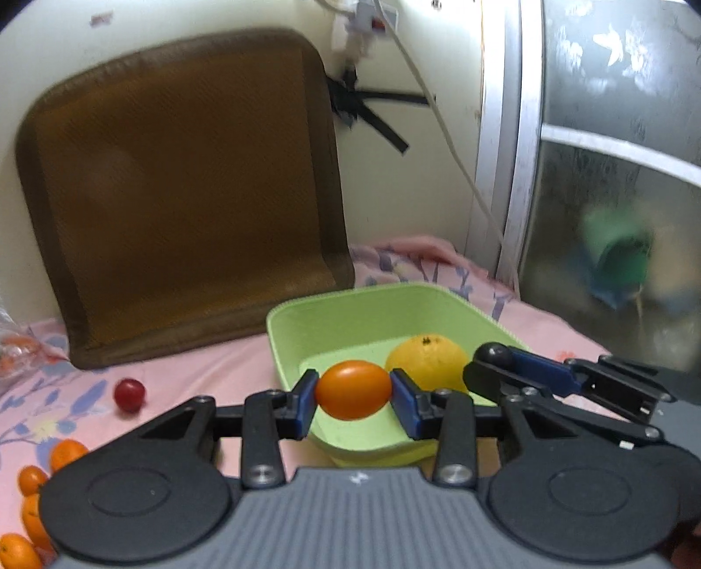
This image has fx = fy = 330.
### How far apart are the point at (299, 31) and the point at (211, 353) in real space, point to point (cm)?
38.2

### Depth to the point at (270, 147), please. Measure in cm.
33.0

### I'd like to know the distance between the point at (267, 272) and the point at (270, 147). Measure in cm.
15.0

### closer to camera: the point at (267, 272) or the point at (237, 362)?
point at (237, 362)

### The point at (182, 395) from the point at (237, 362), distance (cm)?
6.4

